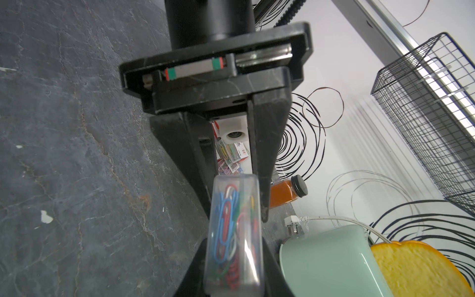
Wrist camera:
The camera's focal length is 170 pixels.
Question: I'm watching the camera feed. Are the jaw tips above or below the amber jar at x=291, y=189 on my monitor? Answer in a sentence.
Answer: The jaw tips appear below the amber jar at x=291, y=189 in the photo.

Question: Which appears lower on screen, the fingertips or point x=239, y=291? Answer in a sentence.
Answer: In the camera image, point x=239, y=291 appears lower than the fingertips.

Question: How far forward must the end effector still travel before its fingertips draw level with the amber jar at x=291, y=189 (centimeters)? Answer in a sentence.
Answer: In the pointing direction, the distance still to close between the jaws and the amber jar at x=291, y=189 is 20.8 cm.

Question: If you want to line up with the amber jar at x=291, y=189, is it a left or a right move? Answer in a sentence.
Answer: Aligning the TCP with the amber jar at x=291, y=189 requires a shift to the right.

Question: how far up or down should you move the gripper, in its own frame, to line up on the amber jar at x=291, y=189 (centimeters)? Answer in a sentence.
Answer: The up/down move of the end effector in its own frame that lines it up with the amber jar at x=291, y=189 is 13.5 cm down.

